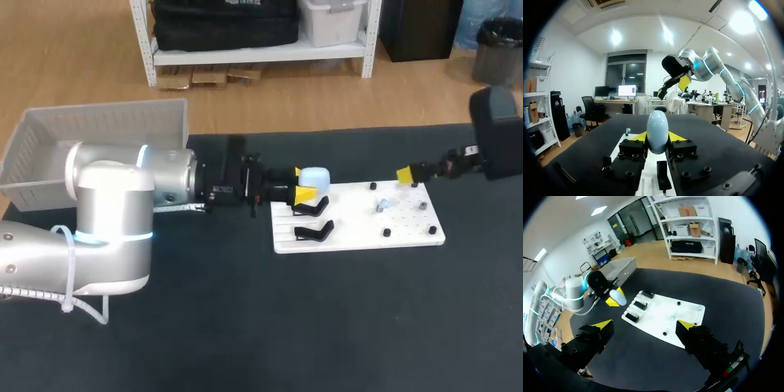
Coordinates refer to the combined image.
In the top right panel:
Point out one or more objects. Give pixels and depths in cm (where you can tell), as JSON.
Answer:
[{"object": "stand", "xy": [662, 179]}, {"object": "case", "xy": [657, 131], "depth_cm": 9.0}]

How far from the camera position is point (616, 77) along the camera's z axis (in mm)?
2743

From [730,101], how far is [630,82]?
3.098m

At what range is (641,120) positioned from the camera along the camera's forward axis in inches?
21.66

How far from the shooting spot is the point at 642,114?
2567 millimetres

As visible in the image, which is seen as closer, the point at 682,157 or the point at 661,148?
the point at 682,157

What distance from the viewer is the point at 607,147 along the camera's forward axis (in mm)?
218

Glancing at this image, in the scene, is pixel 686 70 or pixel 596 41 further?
pixel 596 41

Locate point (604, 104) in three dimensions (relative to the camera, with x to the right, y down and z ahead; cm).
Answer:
(-161.0, 14.8, 225.4)

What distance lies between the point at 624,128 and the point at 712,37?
2752mm

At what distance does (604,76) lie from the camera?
273.2cm

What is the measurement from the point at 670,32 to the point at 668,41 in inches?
15.61

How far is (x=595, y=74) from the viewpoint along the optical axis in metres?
2.345

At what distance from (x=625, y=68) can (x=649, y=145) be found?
3097 millimetres

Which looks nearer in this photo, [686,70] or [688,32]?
[686,70]

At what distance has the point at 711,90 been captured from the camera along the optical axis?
2664 mm

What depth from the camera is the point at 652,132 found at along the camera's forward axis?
91 mm

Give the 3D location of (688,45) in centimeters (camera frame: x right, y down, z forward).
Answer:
(98.8, -173.0, 221.1)
